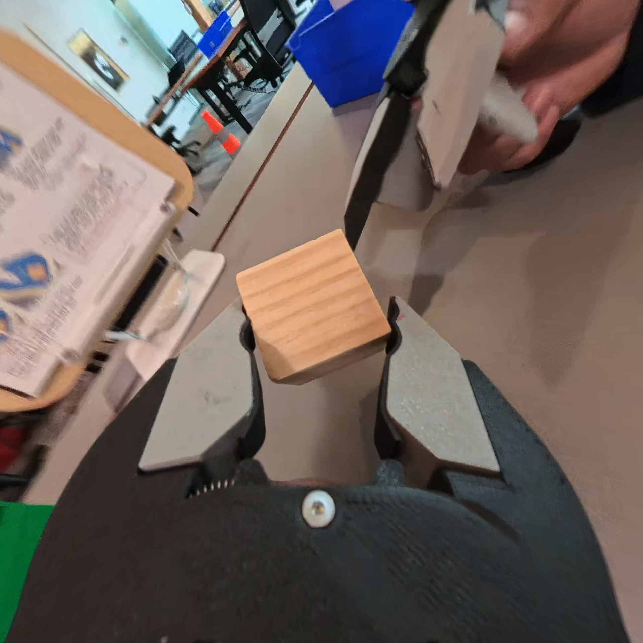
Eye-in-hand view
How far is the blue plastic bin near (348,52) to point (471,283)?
approximately 37.1 centimetres
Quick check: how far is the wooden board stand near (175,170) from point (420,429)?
approximately 40.9 centimetres
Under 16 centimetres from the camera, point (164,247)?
no
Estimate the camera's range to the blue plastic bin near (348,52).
approximately 35.4 centimetres
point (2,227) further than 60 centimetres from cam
no
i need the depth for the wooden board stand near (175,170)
approximately 34.3 centimetres
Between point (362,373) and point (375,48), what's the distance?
approximately 40.0 centimetres
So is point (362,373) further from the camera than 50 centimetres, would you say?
no
